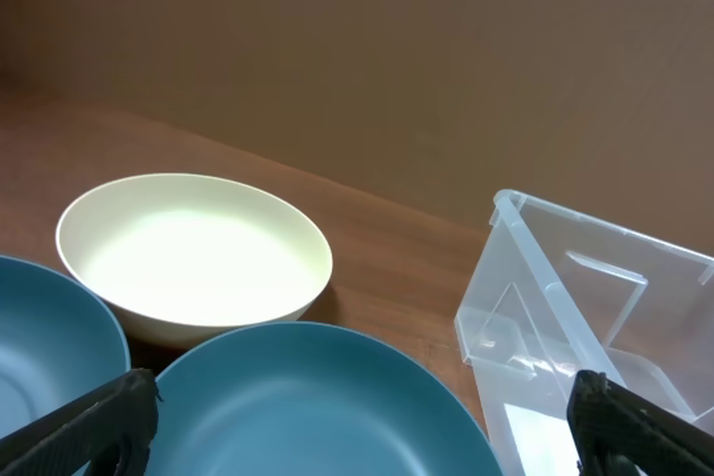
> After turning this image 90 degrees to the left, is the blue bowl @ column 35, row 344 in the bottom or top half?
Bottom
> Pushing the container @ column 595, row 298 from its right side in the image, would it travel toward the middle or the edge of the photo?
The middle
